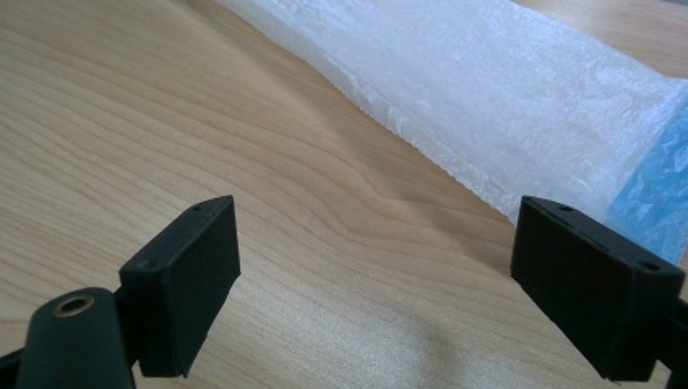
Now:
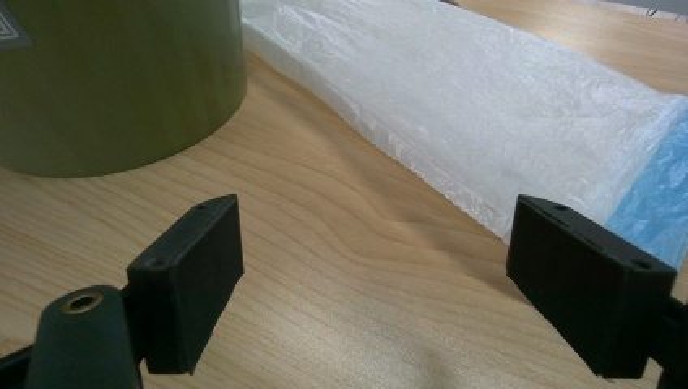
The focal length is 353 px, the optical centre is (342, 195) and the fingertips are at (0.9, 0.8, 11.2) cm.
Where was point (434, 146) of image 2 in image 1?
[437, 121]
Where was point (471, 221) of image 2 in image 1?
[474, 199]
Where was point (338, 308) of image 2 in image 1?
[332, 288]
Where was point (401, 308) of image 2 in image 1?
[398, 289]
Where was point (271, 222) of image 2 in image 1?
[263, 198]
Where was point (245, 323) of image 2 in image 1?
[234, 302]
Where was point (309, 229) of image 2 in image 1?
[302, 205]
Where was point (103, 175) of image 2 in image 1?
[81, 144]
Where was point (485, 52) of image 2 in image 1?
[490, 27]
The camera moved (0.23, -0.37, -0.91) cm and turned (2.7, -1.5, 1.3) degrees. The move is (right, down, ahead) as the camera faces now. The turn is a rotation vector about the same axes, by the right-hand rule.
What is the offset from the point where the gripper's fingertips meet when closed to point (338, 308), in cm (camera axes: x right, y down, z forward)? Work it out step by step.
Match in image 1: (332, 288)
Lens distortion: small
Corrected for the turn = (332, 288) rotated by (-2.7, 1.5, -1.3) degrees = (344, 306)
Parallax in x = 344 - 338 = 6 px, too small to triangulate
Depth by eye ≈ 14.4 cm
Right of the camera = (x - centre x) · depth / focal length = (338 - 342) · 14.4 / 353 = -0.2 cm
Down from the camera = (y - centre y) · depth / focal length = (308 - 195) · 14.4 / 353 = 4.6 cm
Offset = (right, down, depth) - fingertips = (-0.2, 4.6, 14.4) - (0.9, 0.8, 11.2) = (-1.1, 3.8, 3.2) cm
Would the fingertips close on that exact spot? no
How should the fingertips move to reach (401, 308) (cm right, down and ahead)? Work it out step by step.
Match in image 1: (398, 289)
Lens distortion: small
Corrected for the turn = (398, 289) rotated by (-2.7, 1.5, -1.3) degrees = (411, 306)
Parallax in x = 411 - 401 = 10 px
Pixels from centre = 411 - 342 = 69 px
Depth = (focal length · move right - pixels from centre · move ahead) / parallax = (353 · 0.23 - 69 · (-0.91)) / 10 = (81.19 - (-62.79)) / 10 = 143.98 / 10 = 14.4 cm
Right of the camera = (x - centre x) · depth / focal length = (401 - 342) · 14.4 / 353 = 2.4 cm
Down from the camera = (y - centre y) · depth / focal length = (308 - 195) · 14.4 / 353 = 4.6 cm
Offset = (right, down, depth) - fingertips = (2.4, 4.6, 14.4) - (0.9, 0.8, 11.2) = (1.5, 3.8, 3.2) cm
Would the fingertips close on that exact spot? no
